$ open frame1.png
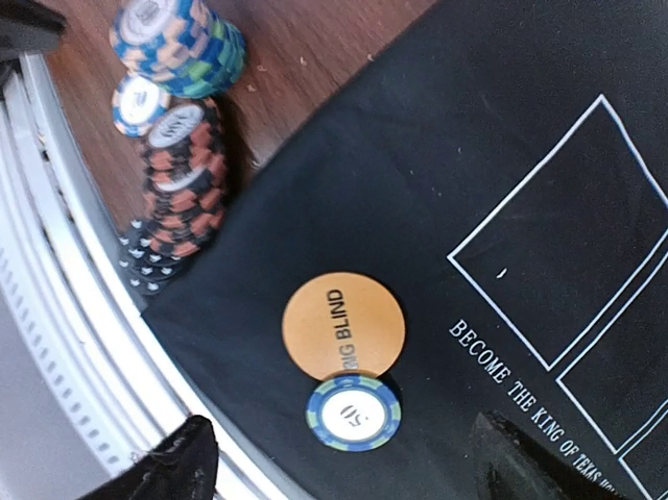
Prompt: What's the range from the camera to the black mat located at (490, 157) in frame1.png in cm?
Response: 12.4 centimeters.

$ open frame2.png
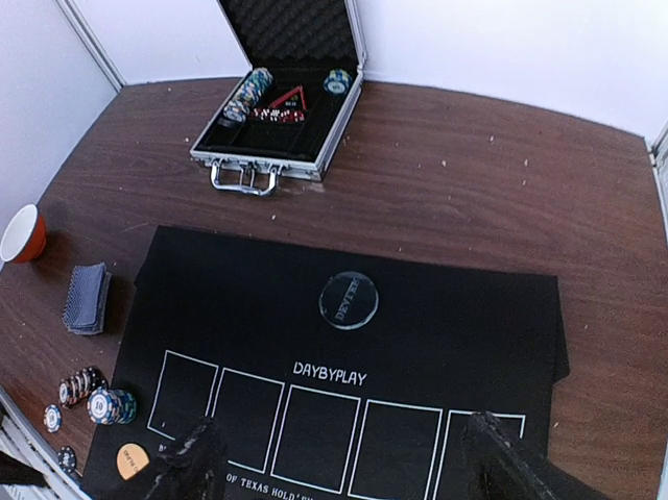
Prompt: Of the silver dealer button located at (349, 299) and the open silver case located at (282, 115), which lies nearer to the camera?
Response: The silver dealer button.

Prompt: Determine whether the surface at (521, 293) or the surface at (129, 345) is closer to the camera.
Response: The surface at (521, 293).

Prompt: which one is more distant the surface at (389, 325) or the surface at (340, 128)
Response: The surface at (340, 128).

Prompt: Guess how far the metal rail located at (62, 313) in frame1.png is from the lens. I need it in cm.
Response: 17.5 centimeters.

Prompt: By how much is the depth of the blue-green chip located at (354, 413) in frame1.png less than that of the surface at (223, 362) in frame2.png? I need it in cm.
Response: 21.0 centimeters.

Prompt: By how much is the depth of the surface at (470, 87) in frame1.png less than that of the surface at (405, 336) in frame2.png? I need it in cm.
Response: 21.1 centimeters.

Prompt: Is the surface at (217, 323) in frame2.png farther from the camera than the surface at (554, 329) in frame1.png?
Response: Yes.

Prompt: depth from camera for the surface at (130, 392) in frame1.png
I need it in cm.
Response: 17.1 centimeters.

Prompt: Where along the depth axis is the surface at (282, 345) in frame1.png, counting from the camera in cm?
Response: 14.4 centimeters.

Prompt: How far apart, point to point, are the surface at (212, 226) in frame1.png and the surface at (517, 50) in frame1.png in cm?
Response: 14.2 centimeters.

